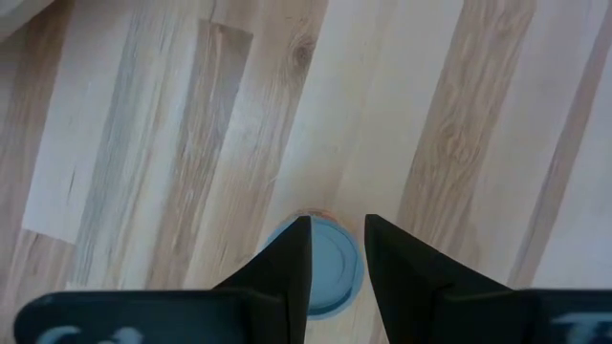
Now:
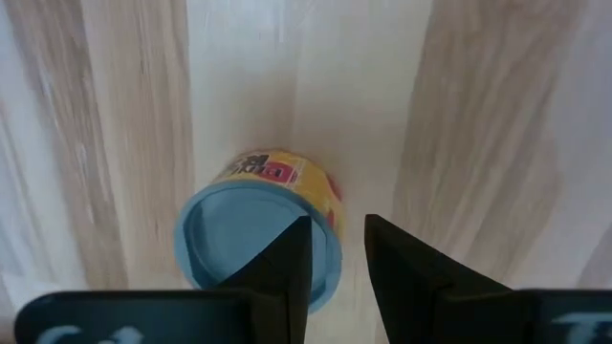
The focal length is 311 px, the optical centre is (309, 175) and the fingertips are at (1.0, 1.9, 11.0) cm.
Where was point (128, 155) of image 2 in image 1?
[222, 202]
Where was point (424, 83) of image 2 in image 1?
[409, 186]
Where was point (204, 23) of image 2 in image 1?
[298, 138]
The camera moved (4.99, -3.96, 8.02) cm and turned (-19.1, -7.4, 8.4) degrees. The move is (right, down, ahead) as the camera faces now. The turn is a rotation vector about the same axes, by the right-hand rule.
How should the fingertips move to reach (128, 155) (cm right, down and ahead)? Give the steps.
In image 1: (222, 202)
Lens distortion: small
Without the rotation = (222, 202) rotated by (19.1, 7.4, -8.4) degrees = (260, 107)
Disparity in x = 260 - 128 = 132 px
Pixels from centre = 260 - 309 = -49 px
Depth = (focal length · move right - pixels from centre · move ahead) / disparity = (311 · 4.99 - (-49) · 8.02) / 132 = (1551.89 - (-392.98)) / 132 = 1944.87 / 132 = 14.7 cm
Right of the camera = (x - centre x) · depth / focal length = (128 - 309) · 14.7 / 311 = -8.6 cm
Down from the camera = (y - centre y) · depth / focal length = (155 - 175) · 14.7 / 311 = -0.9 cm
From the fingertips = (right, down, depth) - fingertips = (-8.6, -0.9, 14.7) - (1.0, 1.9, 11.0) = (-9.6, -2.8, 3.7) cm
Between the fingers? no
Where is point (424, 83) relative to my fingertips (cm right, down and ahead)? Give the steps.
In image 1: (409, 186)
Lens distortion: small
Without the rotation = (409, 186) rotated by (19.1, 7.4, -8.4) degrees = (455, 57)
Disparity in x = 455 - 424 = 31 px
Pixels from centre = 455 - 309 = 146 px
Depth = (focal length · move right - pixels from centre · move ahead) / disparity = (311 · 4.99 - 146 · 8.02) / 31 = (1551.89 - 1170.92) / 31 = 380.97 / 31 = 12.3 cm
Right of the camera = (x - centre x) · depth / focal length = (424 - 309) · 12.3 / 311 = 4.5 cm
Down from the camera = (y - centre y) · depth / focal length = (83 - 175) · 12.3 / 311 = -3.6 cm
From the fingertips = (right, down, depth) - fingertips = (4.5, -3.6, 12.3) - (1.0, 1.9, 11.0) = (3.5, -5.5, 1.3) cm
Between the fingers? no
